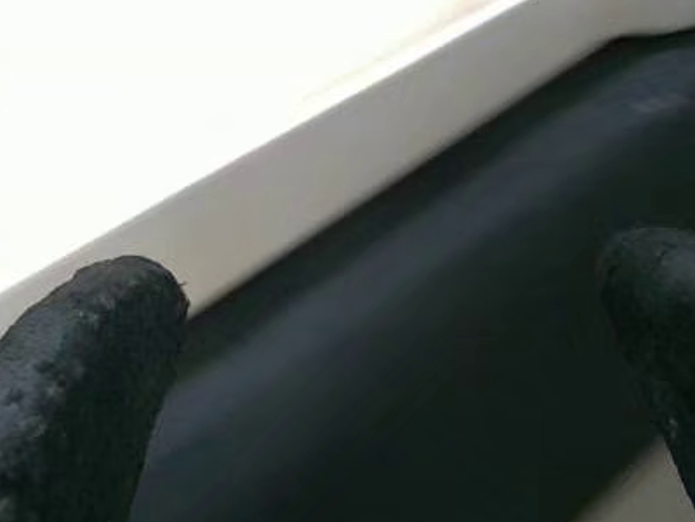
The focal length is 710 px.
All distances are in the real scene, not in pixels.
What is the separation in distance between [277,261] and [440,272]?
0.04 metres

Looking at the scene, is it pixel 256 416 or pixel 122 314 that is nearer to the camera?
pixel 122 314

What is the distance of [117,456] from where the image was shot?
0.255 ft

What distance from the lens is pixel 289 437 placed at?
0.550ft

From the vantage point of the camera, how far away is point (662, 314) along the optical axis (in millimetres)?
86

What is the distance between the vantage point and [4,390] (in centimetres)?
6.5

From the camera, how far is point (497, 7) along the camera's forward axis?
0.20m

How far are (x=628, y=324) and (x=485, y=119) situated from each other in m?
0.14

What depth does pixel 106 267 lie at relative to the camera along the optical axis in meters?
0.09

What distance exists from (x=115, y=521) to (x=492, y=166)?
159mm

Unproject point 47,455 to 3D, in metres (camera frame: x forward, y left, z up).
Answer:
(0.064, 0.026, -0.017)

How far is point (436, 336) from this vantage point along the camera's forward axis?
18.5cm

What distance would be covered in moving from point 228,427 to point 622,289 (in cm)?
10.2

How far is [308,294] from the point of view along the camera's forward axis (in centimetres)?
18.6

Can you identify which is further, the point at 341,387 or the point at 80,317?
the point at 341,387

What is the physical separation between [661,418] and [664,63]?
182 millimetres

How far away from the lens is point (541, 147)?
0.702 feet

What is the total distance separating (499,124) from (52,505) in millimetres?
186

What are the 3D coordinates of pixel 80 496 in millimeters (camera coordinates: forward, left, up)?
(69, 26, -22)

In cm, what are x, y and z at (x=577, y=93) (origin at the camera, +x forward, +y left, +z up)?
(22.8, -7.5, 5.5)

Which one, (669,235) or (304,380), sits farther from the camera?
(304,380)
